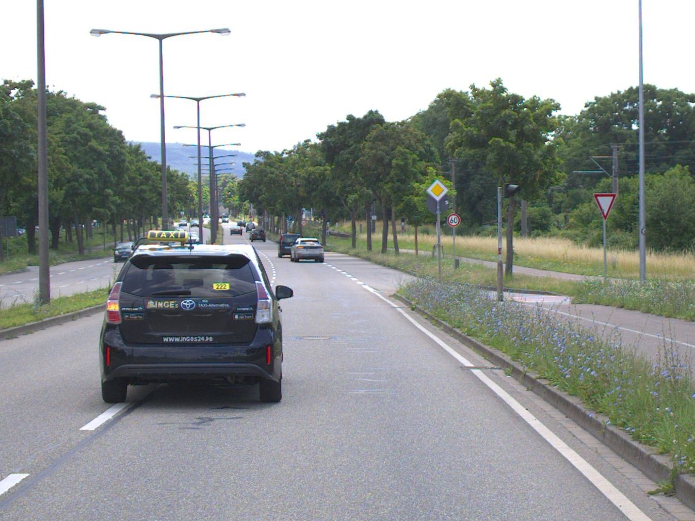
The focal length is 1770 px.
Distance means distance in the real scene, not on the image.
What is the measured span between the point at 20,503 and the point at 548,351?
449 inches

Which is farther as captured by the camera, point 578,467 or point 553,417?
point 553,417

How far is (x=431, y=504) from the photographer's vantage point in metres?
10.6

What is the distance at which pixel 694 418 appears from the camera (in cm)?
1196

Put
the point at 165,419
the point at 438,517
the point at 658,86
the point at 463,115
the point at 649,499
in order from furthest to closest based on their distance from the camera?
the point at 463,115 → the point at 658,86 → the point at 165,419 → the point at 649,499 → the point at 438,517

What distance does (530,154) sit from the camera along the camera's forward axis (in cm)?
6990

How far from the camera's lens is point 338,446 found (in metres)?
13.6

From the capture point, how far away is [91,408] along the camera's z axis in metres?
16.9

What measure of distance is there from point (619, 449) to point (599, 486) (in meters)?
2.20

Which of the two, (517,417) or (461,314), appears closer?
(517,417)

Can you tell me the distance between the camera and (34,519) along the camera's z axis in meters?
9.92

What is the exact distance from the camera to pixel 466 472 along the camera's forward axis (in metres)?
12.2

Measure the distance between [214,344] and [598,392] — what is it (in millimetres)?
3467

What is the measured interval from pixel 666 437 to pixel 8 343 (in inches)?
651

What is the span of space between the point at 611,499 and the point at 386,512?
5.08 ft

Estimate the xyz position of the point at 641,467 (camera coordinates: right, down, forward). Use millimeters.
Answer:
(2082, 1458, 12499)

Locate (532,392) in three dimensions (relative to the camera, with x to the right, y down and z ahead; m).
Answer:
(1.98, 1.41, 18.94)

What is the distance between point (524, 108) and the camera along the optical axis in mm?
70696

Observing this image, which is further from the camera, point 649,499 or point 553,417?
point 553,417

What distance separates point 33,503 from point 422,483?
8.44ft

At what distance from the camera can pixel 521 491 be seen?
11207mm

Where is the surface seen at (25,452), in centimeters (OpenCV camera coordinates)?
(-239, 141, 1315)

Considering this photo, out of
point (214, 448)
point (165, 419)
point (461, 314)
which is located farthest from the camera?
point (461, 314)
